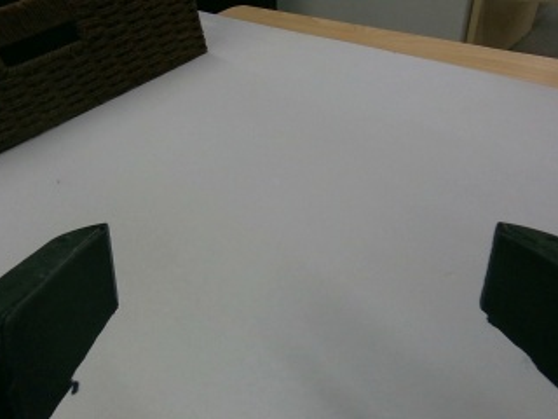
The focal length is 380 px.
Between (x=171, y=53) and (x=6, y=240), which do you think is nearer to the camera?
(x=6, y=240)

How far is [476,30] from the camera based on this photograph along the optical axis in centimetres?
133.7

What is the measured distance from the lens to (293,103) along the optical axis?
14.66 inches

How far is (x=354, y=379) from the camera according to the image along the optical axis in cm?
17.9

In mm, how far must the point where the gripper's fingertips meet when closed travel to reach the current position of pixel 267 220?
150

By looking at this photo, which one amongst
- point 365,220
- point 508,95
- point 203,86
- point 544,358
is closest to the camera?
point 544,358

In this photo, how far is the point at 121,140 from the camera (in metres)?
0.369

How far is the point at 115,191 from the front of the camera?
1.019 ft

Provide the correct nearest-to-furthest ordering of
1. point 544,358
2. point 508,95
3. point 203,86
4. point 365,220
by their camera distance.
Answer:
point 544,358 < point 365,220 < point 508,95 < point 203,86

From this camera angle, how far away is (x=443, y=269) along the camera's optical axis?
21.5 centimetres

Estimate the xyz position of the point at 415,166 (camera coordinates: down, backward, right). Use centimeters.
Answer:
(-3.1, -28.0, 9.9)

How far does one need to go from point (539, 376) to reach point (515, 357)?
0.036 ft

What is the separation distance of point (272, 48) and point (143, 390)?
42.2cm

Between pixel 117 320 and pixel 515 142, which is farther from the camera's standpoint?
pixel 515 142

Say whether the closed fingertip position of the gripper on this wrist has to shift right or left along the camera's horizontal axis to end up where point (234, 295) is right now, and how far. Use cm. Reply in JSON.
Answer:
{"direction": "left", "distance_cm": 3.0}

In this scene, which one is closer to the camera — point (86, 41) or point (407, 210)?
point (407, 210)

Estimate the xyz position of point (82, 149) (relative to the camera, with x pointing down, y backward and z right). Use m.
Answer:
(-0.060, -0.368, -0.196)

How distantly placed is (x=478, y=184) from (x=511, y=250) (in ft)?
0.637

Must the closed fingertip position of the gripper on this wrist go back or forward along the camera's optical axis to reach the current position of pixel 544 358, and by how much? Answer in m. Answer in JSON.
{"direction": "back", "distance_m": 0.034}

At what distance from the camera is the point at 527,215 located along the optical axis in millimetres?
234

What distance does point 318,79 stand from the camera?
15.79 inches

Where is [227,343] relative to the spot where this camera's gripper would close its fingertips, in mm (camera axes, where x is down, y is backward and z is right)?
(65, -88, -31)

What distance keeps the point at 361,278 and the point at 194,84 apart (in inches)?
12.62

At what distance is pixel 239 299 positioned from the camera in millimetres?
219

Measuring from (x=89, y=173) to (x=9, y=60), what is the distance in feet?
0.522

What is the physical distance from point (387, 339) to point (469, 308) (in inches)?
1.80

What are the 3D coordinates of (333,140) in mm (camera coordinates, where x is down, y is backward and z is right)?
(-57, -318, 45)
